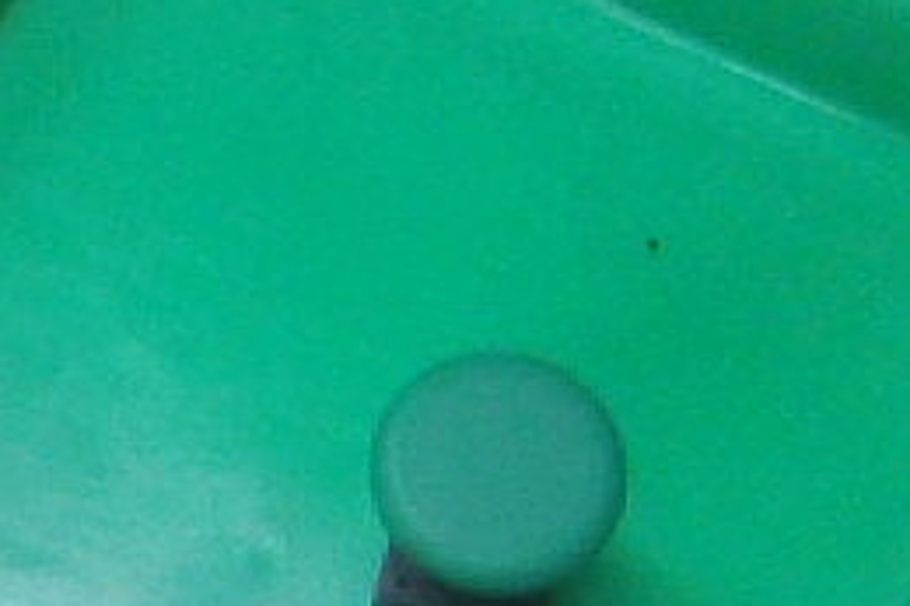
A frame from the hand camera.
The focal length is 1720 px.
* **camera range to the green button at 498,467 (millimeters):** 255
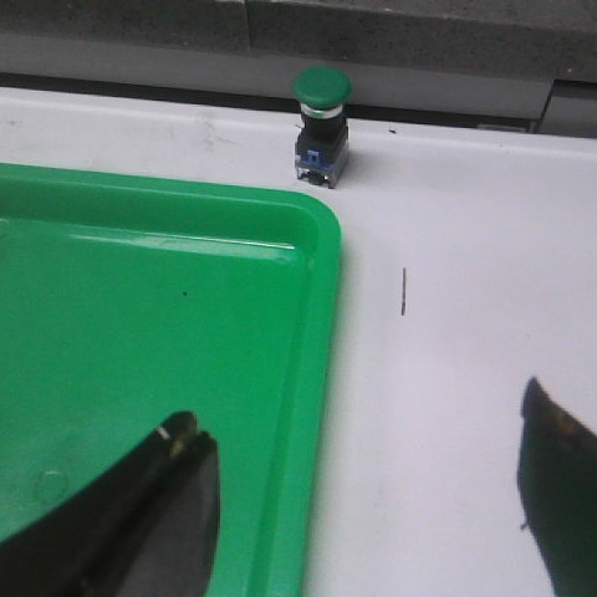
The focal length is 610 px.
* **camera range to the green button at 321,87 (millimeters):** 397
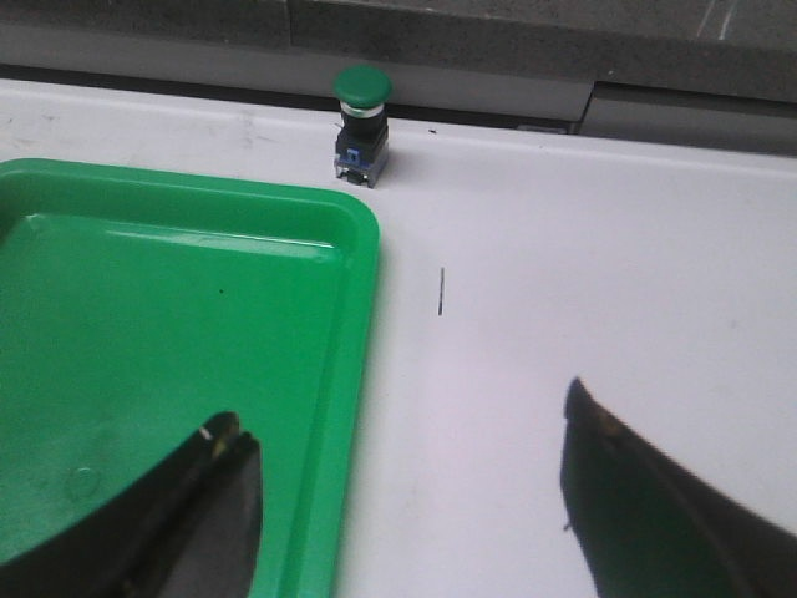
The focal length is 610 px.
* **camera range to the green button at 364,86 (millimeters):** 396
